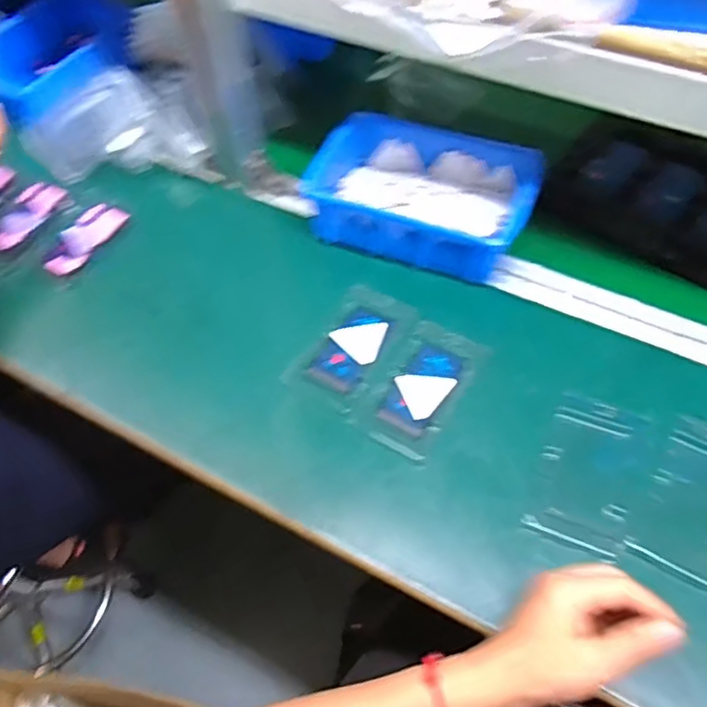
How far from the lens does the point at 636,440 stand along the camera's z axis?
520 millimetres

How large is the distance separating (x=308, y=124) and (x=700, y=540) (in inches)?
24.34

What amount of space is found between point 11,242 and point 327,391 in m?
0.392

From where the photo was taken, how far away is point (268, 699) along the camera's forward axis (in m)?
1.089

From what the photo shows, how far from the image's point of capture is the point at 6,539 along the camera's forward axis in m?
0.724

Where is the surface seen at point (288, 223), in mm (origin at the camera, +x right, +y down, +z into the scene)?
(-71, -132, 679)

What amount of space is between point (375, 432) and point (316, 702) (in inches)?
8.97

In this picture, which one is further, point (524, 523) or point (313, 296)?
point (313, 296)

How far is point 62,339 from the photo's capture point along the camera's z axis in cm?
61.9

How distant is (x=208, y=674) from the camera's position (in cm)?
109.0

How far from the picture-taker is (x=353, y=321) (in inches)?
23.78

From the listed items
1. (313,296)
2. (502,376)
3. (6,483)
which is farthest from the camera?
(6,483)

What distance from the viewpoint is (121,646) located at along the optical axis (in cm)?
103.9

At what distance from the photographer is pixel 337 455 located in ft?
1.775

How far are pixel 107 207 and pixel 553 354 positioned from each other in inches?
18.97

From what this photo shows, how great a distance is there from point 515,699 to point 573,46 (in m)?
0.434

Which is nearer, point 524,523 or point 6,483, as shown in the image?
point 524,523

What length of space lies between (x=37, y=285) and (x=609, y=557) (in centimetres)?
59.0

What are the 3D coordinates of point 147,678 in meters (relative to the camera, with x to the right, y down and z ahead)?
(-0.361, 0.570, 1.034)

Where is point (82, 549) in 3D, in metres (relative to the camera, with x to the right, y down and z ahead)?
(-0.471, 0.341, 1.038)

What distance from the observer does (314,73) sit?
0.785 meters

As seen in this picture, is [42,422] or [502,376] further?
[42,422]

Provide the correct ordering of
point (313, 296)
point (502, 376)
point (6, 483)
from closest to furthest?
point (502, 376)
point (313, 296)
point (6, 483)
